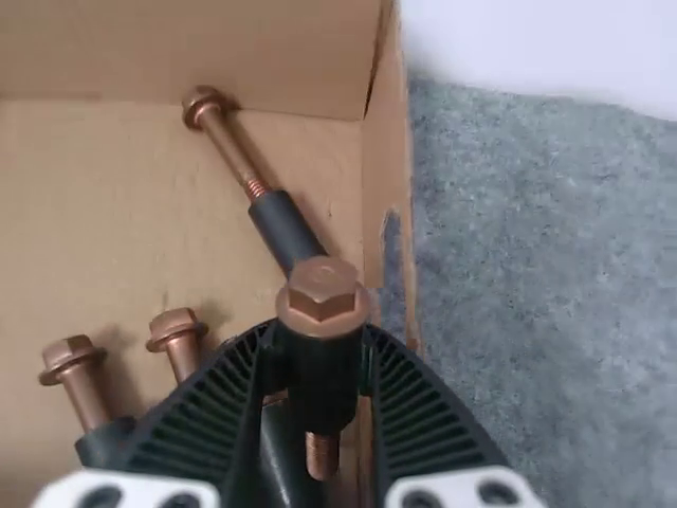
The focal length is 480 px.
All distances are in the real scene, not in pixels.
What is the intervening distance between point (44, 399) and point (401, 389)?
12.8 centimetres

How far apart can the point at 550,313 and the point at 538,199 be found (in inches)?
2.06

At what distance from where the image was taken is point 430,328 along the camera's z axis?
183 millimetres

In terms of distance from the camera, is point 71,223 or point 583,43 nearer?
point 71,223

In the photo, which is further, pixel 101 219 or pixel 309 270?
pixel 101 219

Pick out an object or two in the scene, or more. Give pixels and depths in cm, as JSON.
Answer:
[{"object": "long bolt", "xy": [237, 159], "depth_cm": 18.6}, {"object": "box floor", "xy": [106, 202], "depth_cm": 18.9}]

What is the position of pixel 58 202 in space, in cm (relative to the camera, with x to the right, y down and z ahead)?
(-11.3, -2.0, 18.7)

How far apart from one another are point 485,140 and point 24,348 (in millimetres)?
203

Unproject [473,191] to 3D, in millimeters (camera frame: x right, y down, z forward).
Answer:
(55, -28, 209)

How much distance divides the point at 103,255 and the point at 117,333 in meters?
0.031

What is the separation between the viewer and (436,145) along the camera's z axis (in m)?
0.218

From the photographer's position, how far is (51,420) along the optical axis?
157mm

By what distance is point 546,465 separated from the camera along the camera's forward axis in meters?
0.167

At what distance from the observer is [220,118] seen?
0.192 metres

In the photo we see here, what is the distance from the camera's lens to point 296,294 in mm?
106

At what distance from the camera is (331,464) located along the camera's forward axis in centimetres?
13.4

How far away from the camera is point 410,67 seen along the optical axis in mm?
236

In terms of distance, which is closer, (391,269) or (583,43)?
(391,269)
